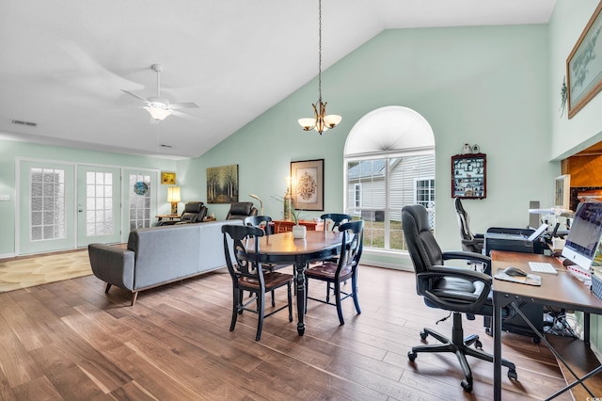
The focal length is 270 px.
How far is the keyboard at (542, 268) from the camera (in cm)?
181.6
